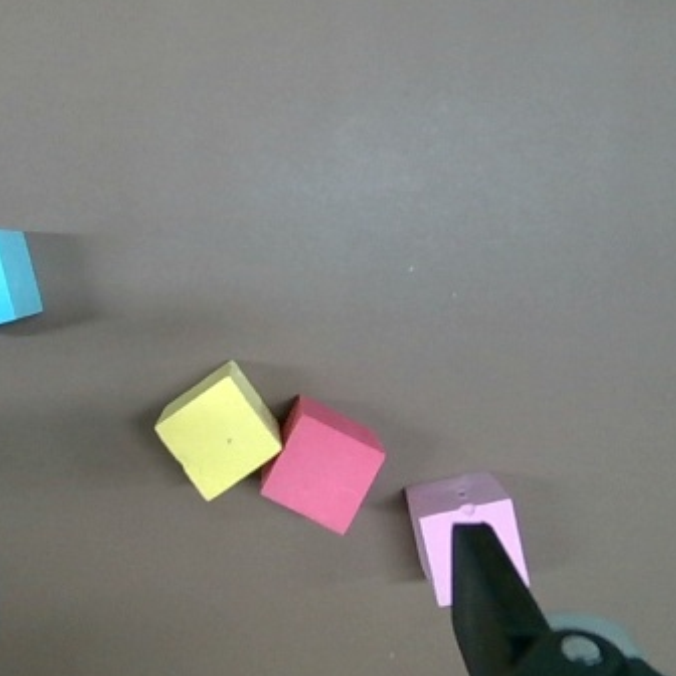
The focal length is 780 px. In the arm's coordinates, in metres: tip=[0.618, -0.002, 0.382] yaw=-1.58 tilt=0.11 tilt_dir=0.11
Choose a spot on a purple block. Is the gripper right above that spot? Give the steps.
Purple block: pixel (475, 497)
Where the gripper would land: (263, 333)
Gap right in the image ≈ 0.136 m
Gap up in the image ≈ -0.104 m
Image right, in the arm's axes = (cos(yaw), sin(yaw)) = (cos(-1.58), sin(-1.58)) = (-0.009, -1.000)
Image up, in the arm's axes = (-sin(yaw), cos(yaw)) = (1.000, -0.009)
Move = gap right · image right + gap up · image up = 0.136 · (-0.009, -1.000) + (-0.104) · (1.000, -0.009) = (-0.105, -0.135) m
New position = tip + move = (0.618, -0.002) + (-0.105, -0.135) = (0.513, -0.137) m
Length of the move = √((-0.105)² + (-0.135)²) = 0.171 m
Lined up (within 0.02 m)? 0.171 ≥ 0.02, so no
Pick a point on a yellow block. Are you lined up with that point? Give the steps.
Yellow block: pixel (220, 429)
Where the gripper would land: (263, 333)
Gap right in the image ≈ -0.027 m
Gap up in the image ≈ -0.053 m
Image right, in the arm's axes = (cos(yaw), sin(yaw)) = (cos(-1.58), sin(-1.58)) = (-0.009, -1.000)
Image up, in the arm's axes = (-sin(yaw), cos(yaw)) = (1.000, -0.009)
Move = gap right · image right + gap up · image up = -0.027 · (-0.009, -1.000) + (-0.053) · (1.000, -0.009) = (-0.053, 0.027) m
New position = tip + move = (0.618, -0.002) + (-0.053, 0.027) = (0.565, 0.025) m
Length of the move = √((-0.053)² + 0.027²) = 0.059 m
Lined up (within 0.02 m)? 0.059 ≥ 0.02, so no
